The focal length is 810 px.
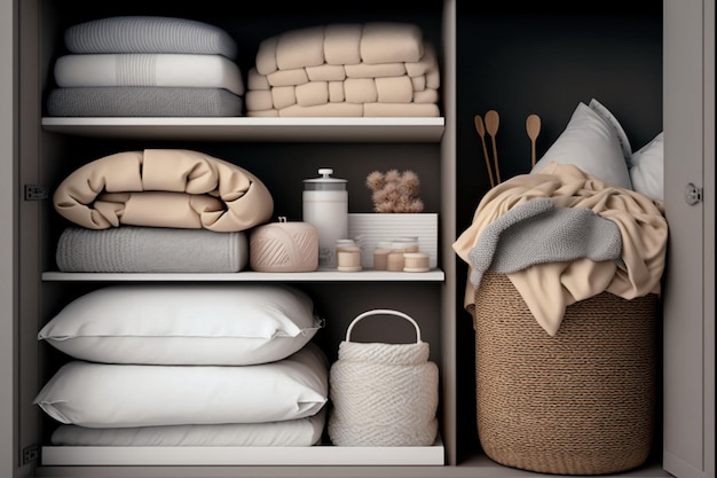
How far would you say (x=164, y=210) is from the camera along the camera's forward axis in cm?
204

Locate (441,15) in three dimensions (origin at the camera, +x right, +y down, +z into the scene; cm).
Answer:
(25, -66, 240)

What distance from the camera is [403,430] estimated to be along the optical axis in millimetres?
2025

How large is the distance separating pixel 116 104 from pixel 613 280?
51.9 inches

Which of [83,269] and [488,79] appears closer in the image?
[83,269]

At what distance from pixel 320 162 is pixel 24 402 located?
3.46 ft

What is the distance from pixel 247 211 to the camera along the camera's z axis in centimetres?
204

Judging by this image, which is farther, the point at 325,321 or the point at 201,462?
the point at 325,321

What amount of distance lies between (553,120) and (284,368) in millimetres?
1106

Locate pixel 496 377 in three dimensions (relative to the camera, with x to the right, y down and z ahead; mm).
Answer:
(333, 334, 1947)

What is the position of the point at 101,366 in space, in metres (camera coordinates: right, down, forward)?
(-0.66, 0.32, 2.06)

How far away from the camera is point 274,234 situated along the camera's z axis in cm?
209

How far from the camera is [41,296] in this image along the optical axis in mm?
2061

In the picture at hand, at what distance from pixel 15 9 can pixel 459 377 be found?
157 centimetres

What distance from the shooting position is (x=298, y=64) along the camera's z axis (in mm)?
2156

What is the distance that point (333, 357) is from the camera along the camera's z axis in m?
2.47

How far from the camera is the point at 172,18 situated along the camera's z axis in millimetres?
2143

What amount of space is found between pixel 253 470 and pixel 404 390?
0.42 m

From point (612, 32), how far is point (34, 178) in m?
1.69

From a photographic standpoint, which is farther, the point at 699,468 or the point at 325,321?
the point at 325,321

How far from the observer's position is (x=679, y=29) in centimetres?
180

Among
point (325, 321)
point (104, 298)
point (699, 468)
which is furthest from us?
point (325, 321)

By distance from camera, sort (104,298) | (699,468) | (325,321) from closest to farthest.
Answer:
(699,468) → (104,298) → (325,321)
